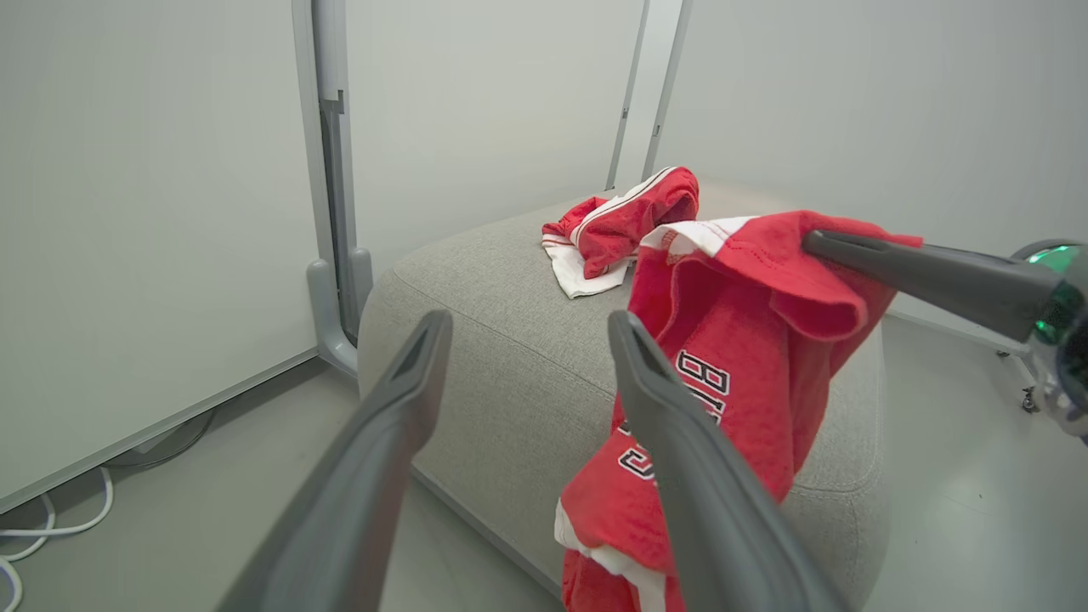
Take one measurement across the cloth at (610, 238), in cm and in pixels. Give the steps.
Actual size ≈ 16.6 cm
Endpoints: (552, 264), (697, 201)
Size in the image = √((697 - 552)² + (264 - 201)²) = 158 px
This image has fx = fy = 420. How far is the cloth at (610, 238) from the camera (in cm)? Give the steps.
Depth = focal length · actual size / size in the image = 420 · 16.6 / 158 = 44.1 cm
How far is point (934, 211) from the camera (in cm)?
102.9
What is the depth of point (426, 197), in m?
0.833
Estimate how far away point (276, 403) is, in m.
0.715
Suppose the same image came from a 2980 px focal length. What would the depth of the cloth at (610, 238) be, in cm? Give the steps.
Depth = focal length · actual size / size in the image = 2980 · 16.6 / 158 = 313.1 cm
